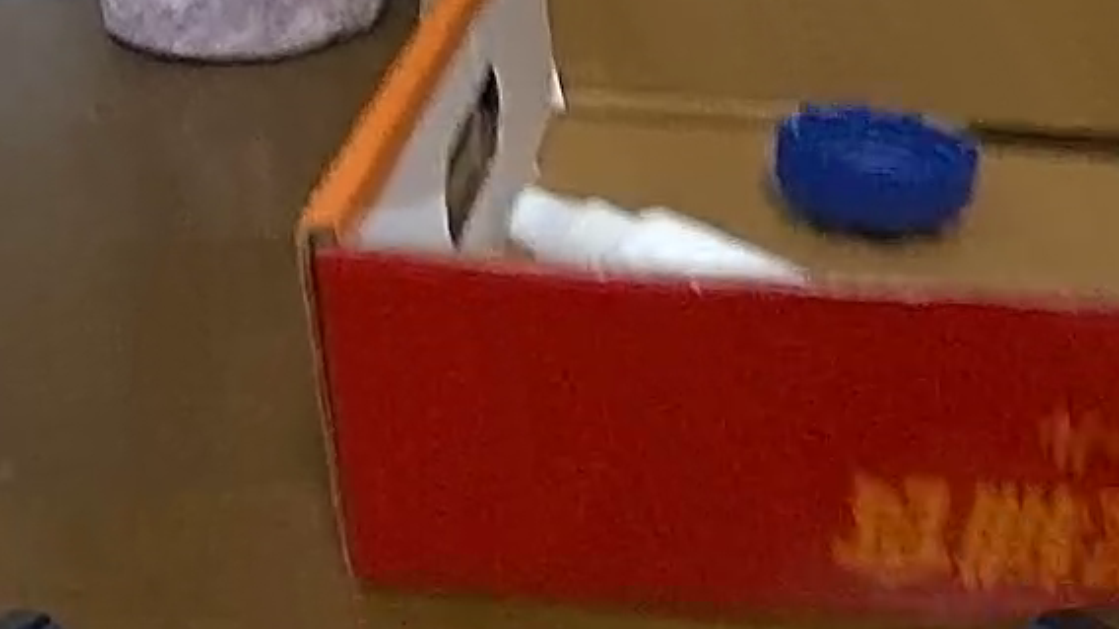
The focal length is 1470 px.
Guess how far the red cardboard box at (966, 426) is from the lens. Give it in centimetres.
~22.7 centimetres
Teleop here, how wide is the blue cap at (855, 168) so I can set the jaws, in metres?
~0.054 metres
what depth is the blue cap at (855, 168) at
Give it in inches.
~14.8 inches
